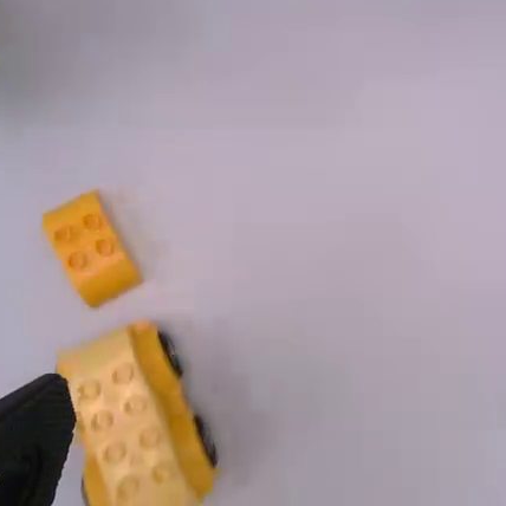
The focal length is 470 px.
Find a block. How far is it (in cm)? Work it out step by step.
Location: (97, 264)
Edges: (66, 205), (115, 296)
Apparent size = √((115 − 66)² + (296 − 205)²) = 103 px
True size ≈ 5.5 cm
Distance = focal length × true size / apparent size = 470 × 5.5 / 103 = 25.1 cm
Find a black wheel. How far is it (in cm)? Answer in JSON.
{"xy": [206, 435], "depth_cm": 22.7}
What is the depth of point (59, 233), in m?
0.24
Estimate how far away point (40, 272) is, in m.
0.26
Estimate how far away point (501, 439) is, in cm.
26.2
